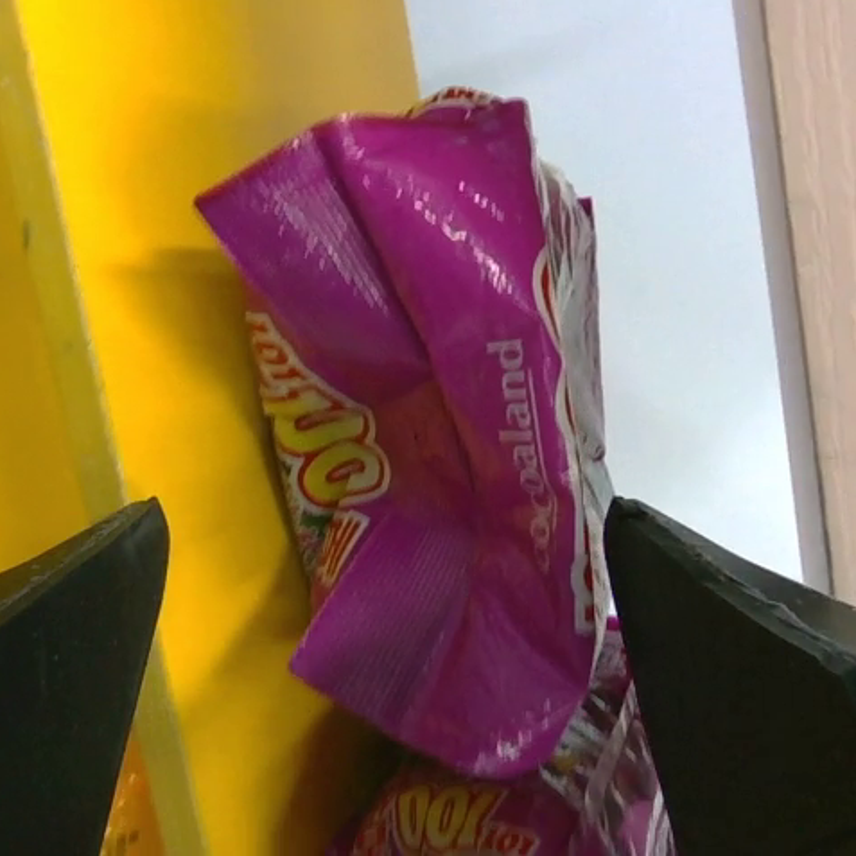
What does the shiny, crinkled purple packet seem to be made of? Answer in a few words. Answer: Thin plastic film
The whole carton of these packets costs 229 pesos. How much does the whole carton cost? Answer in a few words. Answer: 229 pesos
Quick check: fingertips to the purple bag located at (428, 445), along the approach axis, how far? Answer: 1.5 centimeters
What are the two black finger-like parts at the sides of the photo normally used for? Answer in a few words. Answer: Gripping and picking things up
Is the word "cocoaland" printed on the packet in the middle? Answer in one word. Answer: Yes
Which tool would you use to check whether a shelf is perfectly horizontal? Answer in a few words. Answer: A spirit level
